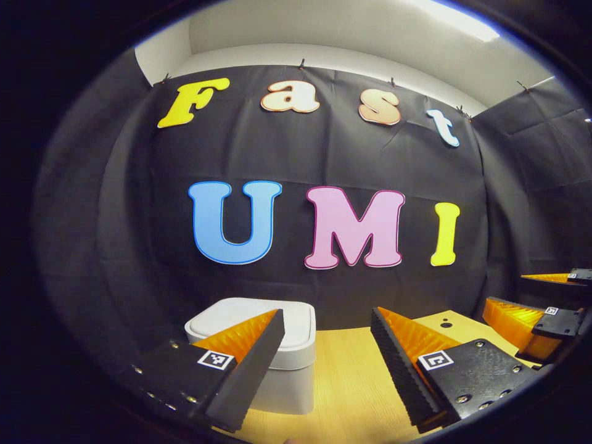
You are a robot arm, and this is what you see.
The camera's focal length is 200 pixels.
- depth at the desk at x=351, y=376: 37.1cm
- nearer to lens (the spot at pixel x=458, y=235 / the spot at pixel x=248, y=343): the spot at pixel x=248, y=343
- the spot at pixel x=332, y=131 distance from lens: 65.8cm
